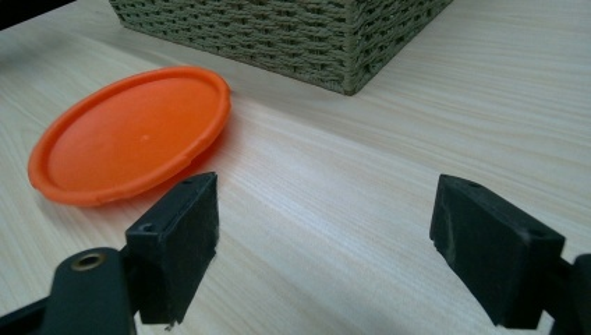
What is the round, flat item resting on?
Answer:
It is resting on the light wood-grain surface.
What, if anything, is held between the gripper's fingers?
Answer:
The gripper isn't holding anything.
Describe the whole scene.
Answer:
A pale wood-grain surface holds a round orange plate-like item on the left and a greenish woven basket at the top, only partly in view. Two dark gripper fingers reach in from the lower left and lower right, with empty space between them.
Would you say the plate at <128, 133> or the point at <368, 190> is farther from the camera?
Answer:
It's the plate at <128, 133>.
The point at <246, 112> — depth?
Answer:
Approximately 24.8 centimeters.
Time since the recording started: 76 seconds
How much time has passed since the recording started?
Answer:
76 seconds have passed since the recording started.
